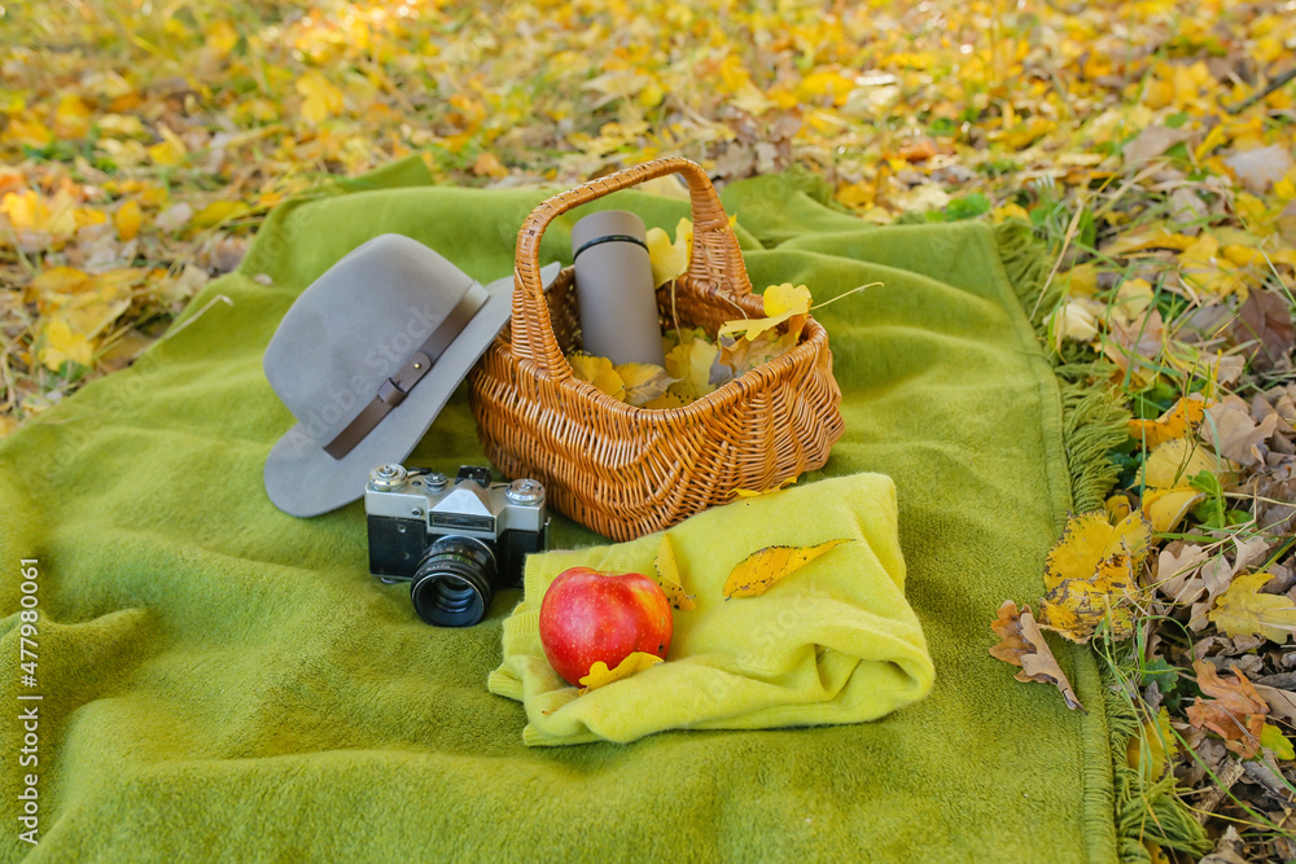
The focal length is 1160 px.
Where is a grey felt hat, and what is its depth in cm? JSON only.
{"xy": [371, 367], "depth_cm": 96.8}
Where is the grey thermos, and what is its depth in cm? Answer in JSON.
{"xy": [616, 289], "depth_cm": 101.4}
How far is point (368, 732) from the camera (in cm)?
82.8
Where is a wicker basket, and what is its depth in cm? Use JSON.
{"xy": [626, 438], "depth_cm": 91.3}
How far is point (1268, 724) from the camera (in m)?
0.794
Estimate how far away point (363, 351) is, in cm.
96.6
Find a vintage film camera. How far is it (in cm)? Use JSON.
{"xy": [452, 536], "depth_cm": 91.1}
